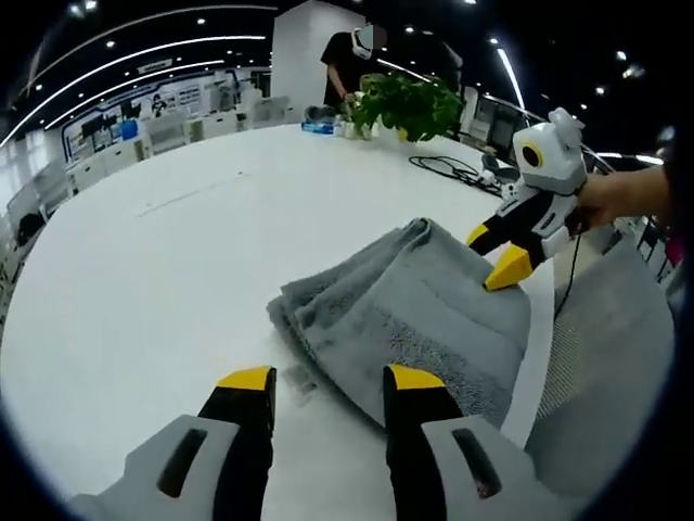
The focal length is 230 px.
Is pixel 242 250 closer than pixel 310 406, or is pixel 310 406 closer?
pixel 310 406

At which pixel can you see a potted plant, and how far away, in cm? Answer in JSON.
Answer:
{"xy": [407, 105], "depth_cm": 55.6}

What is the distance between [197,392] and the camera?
0.404 ft

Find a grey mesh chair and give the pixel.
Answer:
[607, 358]

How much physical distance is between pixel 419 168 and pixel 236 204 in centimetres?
48.2

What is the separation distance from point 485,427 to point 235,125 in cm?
291.2

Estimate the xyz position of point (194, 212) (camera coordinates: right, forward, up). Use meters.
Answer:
(-0.231, 0.302, 0.081)

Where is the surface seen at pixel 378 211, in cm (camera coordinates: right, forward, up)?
(5.7, 34.6, 8.1)

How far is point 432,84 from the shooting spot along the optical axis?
0.52 m

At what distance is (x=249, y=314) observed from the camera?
183 millimetres

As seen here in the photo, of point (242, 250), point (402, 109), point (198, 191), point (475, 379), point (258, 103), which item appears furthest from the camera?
point (258, 103)

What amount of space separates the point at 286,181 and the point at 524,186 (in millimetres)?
384

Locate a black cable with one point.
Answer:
[450,168]

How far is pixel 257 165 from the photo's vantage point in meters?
0.47

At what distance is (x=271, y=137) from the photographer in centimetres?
73.9

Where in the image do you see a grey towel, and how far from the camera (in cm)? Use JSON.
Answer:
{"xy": [418, 309], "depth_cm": 15.3}

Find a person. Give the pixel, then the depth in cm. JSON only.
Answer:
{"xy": [347, 65], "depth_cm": 121.2}

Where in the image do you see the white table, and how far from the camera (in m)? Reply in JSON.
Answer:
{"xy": [163, 271], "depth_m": 0.203}

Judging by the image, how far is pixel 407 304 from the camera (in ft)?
0.51

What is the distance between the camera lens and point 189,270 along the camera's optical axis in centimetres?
21.0

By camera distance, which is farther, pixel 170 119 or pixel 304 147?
pixel 170 119

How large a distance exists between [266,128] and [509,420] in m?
1.20

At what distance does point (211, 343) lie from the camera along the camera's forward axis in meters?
0.16
